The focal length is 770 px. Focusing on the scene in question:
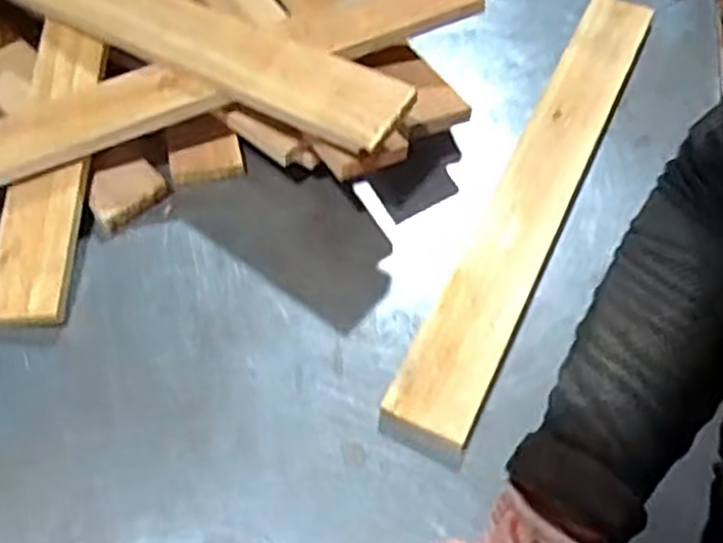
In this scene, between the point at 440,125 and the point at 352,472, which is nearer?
the point at 352,472

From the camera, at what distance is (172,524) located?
476mm

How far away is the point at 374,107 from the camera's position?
53.6cm

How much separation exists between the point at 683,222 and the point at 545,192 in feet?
0.90

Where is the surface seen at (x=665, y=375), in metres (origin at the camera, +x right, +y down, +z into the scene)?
(0.132, 0.045, 0.342)

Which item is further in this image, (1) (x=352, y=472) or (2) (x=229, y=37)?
(2) (x=229, y=37)

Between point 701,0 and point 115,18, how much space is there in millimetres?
552

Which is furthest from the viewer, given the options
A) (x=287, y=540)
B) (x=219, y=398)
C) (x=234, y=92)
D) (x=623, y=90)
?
(x=623, y=90)

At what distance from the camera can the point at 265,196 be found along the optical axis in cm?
62.5

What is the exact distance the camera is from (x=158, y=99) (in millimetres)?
589

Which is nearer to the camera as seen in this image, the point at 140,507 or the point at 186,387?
the point at 140,507

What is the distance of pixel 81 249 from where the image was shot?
590 mm

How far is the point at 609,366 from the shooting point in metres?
0.35

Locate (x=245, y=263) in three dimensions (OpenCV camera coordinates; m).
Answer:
(-0.089, -0.006, 0.584)

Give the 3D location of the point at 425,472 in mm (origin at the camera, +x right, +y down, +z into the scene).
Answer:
(41, 129, 498)

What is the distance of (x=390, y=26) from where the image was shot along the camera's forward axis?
0.60m

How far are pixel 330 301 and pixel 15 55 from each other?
0.39 metres

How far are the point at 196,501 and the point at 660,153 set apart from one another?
456mm

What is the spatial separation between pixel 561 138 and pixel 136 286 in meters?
0.37

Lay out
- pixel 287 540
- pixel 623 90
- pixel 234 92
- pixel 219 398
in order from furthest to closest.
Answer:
pixel 623 90, pixel 234 92, pixel 219 398, pixel 287 540

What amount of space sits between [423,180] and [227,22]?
20.3cm

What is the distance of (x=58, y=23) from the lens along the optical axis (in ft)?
2.12

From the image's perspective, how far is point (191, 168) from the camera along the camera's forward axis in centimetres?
62.9
